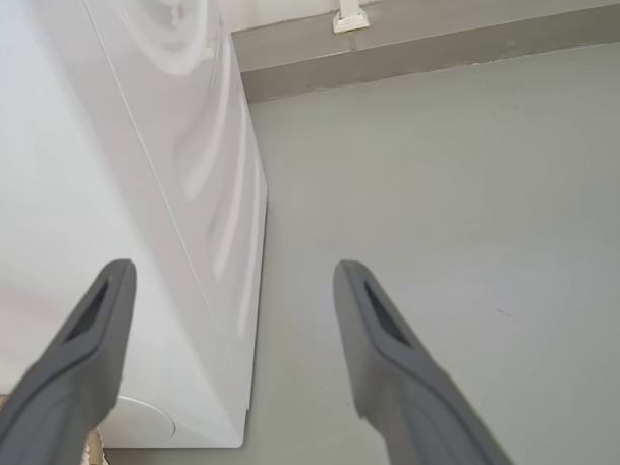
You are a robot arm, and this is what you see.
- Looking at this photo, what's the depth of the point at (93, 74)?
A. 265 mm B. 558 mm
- A. 265 mm
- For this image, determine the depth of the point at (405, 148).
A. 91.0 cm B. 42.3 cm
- A. 91.0 cm
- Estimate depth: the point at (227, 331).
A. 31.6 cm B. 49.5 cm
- B. 49.5 cm
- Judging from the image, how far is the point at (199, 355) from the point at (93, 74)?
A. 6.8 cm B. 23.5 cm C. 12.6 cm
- B. 23.5 cm
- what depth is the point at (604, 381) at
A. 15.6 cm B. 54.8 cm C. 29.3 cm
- B. 54.8 cm
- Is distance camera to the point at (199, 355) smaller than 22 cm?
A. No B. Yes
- A. No
